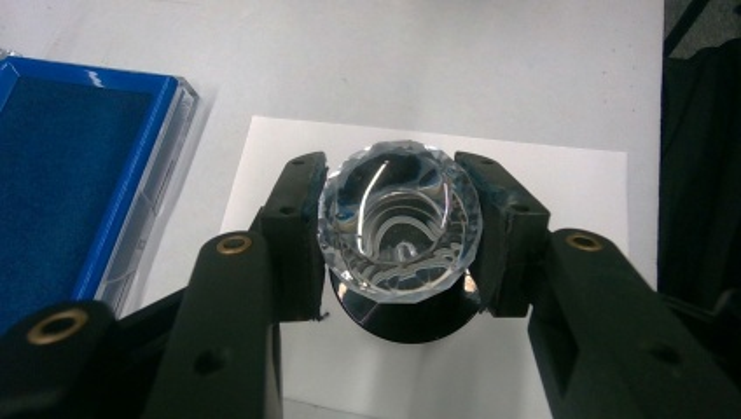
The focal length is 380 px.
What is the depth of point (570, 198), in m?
0.137
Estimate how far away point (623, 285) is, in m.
0.065
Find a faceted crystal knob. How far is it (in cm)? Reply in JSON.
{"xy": [399, 212], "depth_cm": 10.1}
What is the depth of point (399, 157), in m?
0.102
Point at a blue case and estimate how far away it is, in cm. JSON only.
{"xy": [96, 121], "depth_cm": 15.2}
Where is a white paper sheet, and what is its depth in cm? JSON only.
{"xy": [463, 376], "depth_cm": 12.4}
